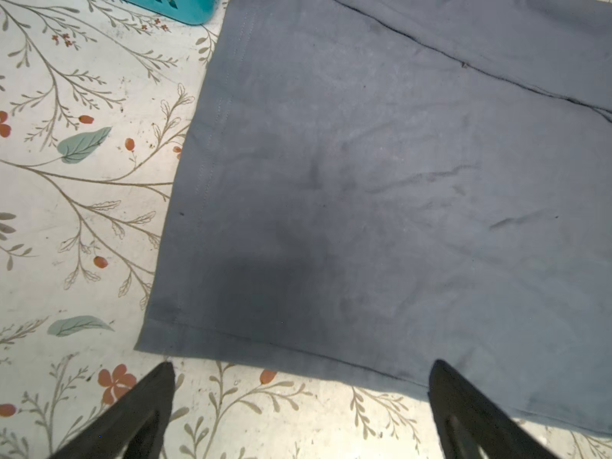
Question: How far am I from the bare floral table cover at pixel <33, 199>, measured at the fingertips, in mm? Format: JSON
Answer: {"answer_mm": 180}

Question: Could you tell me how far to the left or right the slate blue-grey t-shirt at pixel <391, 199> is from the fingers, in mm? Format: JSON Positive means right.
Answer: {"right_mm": 68}

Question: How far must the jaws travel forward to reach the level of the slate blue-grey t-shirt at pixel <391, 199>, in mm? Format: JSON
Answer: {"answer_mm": 115}

